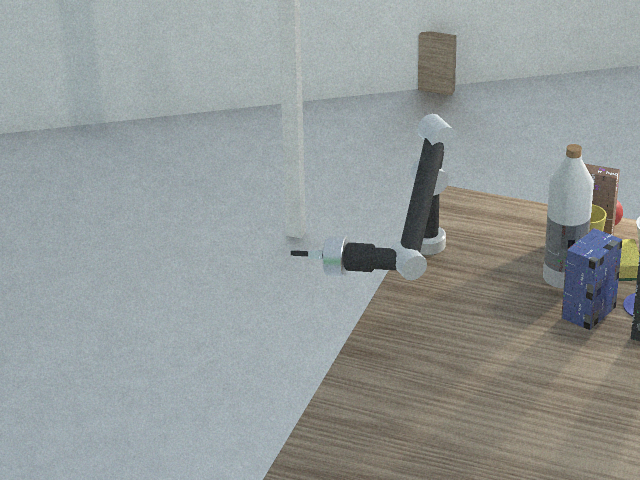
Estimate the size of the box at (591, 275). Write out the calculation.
Real span: about 19.7 cm
Opposite edges: (586, 328), (596, 229)
Span in pixels = sqrt((596 - 586)^2 + (328 - 229)^2) = 100 px
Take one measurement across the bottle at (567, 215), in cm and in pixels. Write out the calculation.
Real span: about 8.8 cm
Opposite edges: (547, 214), (590, 217)
Span in pixels = sqrt((590 - 547)^2 + (217 - 214)^2) = 43 px
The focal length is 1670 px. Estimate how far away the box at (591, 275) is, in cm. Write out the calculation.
Depth = focal length * real span / span in pixels = 1670 * 19.7 / 100 = 329.0 cm
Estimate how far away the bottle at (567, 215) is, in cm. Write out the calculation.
Depth = focal length * real span / span in pixels = 1670 * 8.8 / 43 = 341.8 cm
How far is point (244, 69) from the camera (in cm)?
591.9
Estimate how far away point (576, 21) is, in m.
6.064
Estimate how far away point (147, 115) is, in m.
5.948
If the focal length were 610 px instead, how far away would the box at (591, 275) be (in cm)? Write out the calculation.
Depth = focal length * real span / span in pixels = 610 * 19.7 / 100 = 120.2 cm
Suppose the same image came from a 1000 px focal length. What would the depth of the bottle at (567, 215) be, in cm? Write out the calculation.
Depth = focal length * real span / span in pixels = 1000 * 8.8 / 43 = 204.7 cm
